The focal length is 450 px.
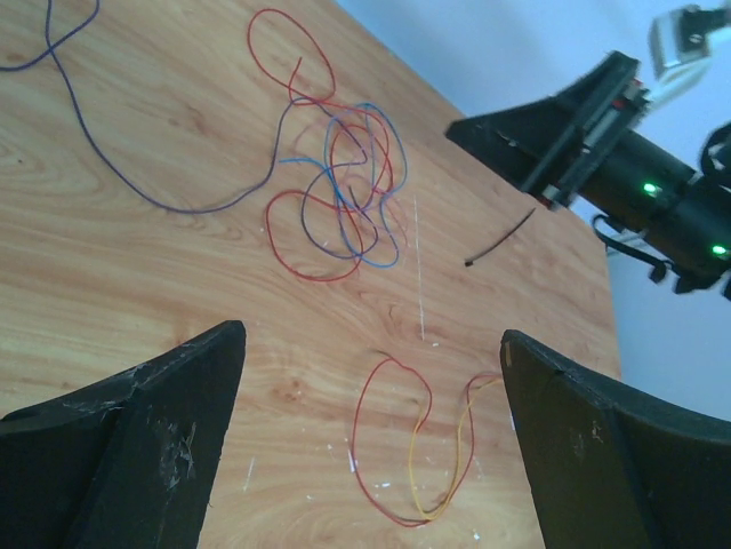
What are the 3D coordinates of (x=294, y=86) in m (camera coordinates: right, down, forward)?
(-0.076, -0.186, 0.430)

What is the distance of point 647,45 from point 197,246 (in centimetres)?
58.0

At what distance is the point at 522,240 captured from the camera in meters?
0.674

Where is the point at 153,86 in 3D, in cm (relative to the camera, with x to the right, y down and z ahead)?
(-16.5, -14.4, 33.2)

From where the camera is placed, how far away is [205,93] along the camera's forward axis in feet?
1.183

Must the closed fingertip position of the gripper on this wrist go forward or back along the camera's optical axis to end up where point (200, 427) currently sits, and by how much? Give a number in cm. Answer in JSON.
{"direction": "back", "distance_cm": 3.6}

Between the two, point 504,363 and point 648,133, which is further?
point 648,133

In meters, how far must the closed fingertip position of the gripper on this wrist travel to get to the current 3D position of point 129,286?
0.210

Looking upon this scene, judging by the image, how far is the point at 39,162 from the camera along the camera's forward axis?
0.884 feet

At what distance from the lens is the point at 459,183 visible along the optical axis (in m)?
0.591

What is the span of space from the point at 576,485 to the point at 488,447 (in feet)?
1.440

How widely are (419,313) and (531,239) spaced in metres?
0.314

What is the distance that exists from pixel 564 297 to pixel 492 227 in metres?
0.207

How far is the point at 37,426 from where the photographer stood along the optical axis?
0.063m

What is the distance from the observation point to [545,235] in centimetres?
73.4

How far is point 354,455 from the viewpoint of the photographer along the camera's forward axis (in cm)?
37.4

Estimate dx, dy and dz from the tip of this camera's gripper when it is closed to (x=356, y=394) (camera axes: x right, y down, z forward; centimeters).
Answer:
(-1.3, 8.3, 24.3)

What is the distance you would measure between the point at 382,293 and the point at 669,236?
24.5 centimetres

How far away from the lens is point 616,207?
31.1 centimetres

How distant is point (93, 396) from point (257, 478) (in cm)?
26.0

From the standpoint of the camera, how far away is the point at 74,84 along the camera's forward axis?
11.58 inches

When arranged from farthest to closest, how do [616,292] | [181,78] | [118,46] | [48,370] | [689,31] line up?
1. [616,292]
2. [181,78]
3. [118,46]
4. [689,31]
5. [48,370]

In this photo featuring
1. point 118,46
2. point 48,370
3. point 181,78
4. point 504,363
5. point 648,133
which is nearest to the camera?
point 504,363

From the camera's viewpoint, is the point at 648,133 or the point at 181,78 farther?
the point at 648,133

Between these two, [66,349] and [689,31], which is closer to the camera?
[66,349]

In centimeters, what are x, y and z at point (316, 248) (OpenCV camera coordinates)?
(-5.0, -2.7, 40.1)

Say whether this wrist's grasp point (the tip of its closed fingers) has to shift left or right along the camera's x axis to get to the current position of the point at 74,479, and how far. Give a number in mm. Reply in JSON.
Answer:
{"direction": "left", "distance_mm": 44}
